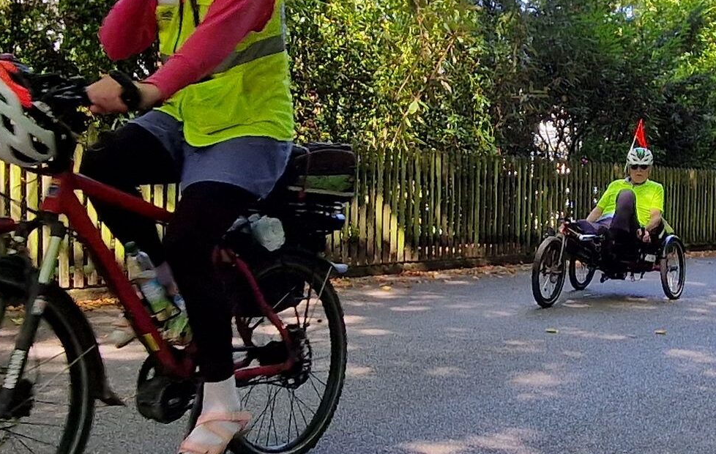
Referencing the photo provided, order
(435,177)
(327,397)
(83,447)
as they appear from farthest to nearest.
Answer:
(435,177), (327,397), (83,447)

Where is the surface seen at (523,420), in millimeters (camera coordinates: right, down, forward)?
(760, 885, 4691)

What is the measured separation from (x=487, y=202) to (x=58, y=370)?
35.2ft

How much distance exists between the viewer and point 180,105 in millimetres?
3264

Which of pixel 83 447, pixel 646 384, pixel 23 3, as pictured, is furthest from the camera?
pixel 23 3

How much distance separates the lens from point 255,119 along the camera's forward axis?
3.20m

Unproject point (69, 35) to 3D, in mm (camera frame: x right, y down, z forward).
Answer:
(-2448, -1627, 8452)

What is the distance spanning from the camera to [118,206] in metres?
3.15

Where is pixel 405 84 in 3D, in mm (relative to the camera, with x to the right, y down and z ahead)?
(607, -1809, 12712)

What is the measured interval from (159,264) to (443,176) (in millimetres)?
9390

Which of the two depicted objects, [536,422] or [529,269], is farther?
[529,269]

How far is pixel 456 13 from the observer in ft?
41.8

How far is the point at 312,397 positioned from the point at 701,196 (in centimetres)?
1691

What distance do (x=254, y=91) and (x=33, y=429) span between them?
123 cm

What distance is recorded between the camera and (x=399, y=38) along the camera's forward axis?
12.4 m

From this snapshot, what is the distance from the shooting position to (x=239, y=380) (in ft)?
11.6

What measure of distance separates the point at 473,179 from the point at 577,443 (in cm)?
891

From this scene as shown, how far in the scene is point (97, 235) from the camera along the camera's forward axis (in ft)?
10.0

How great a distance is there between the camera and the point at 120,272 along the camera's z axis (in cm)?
316

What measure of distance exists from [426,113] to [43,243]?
1023cm

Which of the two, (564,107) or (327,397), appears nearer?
(327,397)

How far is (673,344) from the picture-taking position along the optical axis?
23.2 feet

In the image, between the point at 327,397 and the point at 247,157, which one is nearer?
the point at 247,157
